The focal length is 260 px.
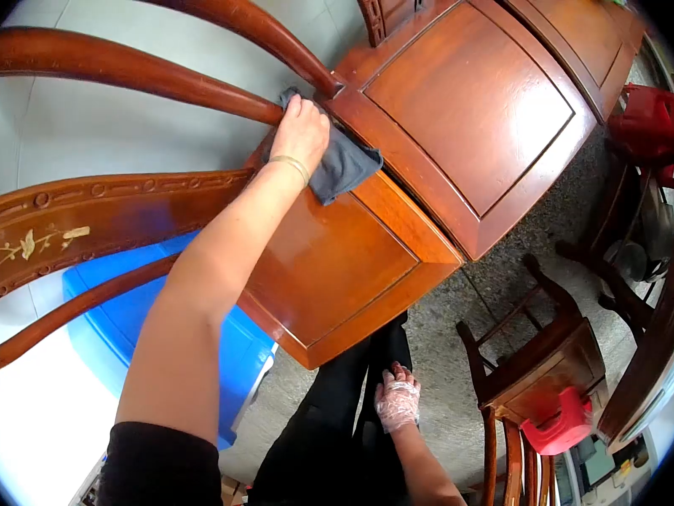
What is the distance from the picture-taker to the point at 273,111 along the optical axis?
300 millimetres

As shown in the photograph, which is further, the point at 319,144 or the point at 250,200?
the point at 319,144

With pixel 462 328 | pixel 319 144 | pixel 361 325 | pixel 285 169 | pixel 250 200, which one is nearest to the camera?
pixel 250 200

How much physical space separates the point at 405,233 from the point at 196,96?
0.349 meters

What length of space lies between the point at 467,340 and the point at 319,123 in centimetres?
85.9

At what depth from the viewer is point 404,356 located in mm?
659

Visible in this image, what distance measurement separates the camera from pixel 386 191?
392 millimetres

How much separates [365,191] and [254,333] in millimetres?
376

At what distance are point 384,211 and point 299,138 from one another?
6.85 inches

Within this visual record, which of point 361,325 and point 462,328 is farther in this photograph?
point 462,328

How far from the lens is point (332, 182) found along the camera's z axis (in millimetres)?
391

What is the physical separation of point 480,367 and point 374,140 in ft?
2.495

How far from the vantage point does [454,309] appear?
911 millimetres

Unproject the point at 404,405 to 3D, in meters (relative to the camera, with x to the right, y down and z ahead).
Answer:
(0.137, 0.302, 0.437)

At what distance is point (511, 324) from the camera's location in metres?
0.883

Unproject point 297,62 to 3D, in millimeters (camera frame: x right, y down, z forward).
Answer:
(-42, -216, 233)

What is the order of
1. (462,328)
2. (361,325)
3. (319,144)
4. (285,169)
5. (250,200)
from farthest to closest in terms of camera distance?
(462,328), (361,325), (319,144), (285,169), (250,200)

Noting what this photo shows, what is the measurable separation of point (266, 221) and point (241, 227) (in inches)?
1.22

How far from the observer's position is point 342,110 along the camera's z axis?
363mm

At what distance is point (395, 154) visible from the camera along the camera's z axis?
0.374 m

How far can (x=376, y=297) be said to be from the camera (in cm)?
46.5

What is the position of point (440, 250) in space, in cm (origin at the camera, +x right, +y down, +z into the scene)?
(17.3, -0.4, 40.7)
